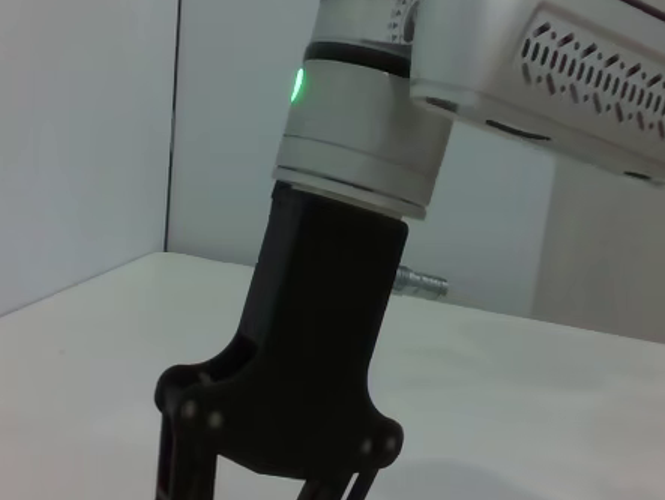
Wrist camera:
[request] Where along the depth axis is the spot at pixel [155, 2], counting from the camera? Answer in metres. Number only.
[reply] 0.84
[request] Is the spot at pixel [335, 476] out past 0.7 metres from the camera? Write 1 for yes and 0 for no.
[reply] 0
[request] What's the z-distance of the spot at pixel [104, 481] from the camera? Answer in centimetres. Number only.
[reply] 49
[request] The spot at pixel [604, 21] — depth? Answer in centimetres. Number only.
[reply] 27
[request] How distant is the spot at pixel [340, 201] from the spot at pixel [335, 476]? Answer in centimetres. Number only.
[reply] 10
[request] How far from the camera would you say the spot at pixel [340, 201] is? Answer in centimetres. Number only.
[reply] 30
